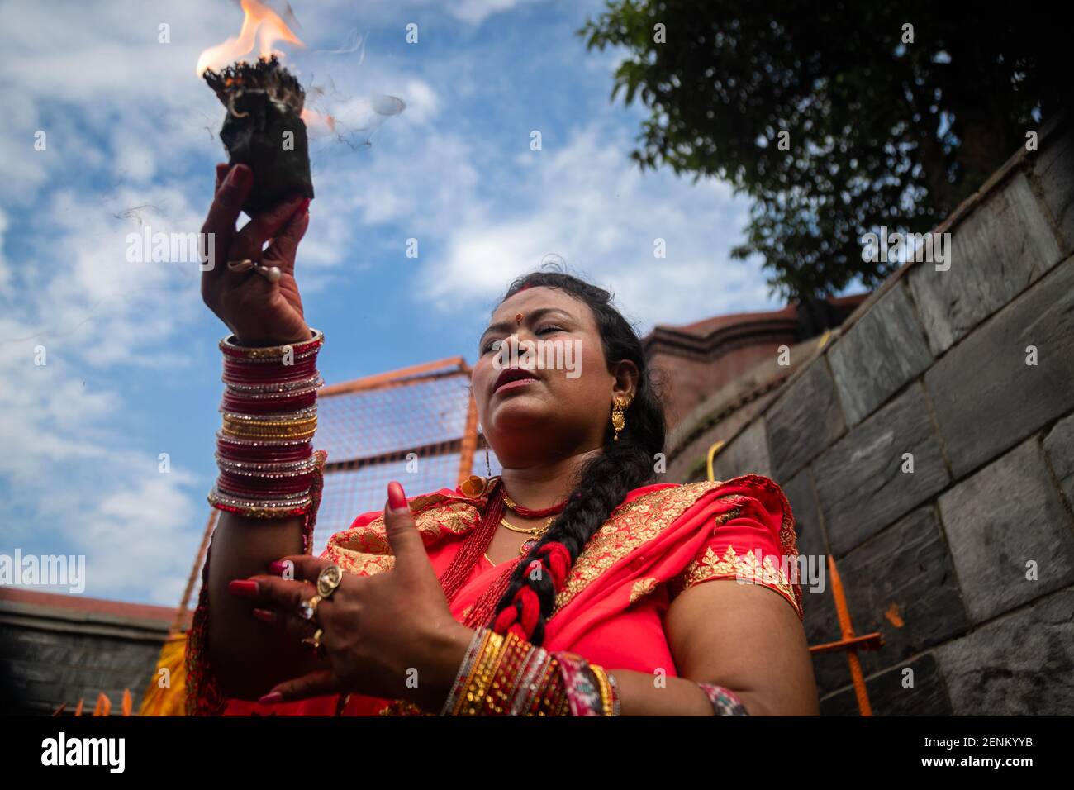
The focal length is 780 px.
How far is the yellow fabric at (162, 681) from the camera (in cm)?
136.3
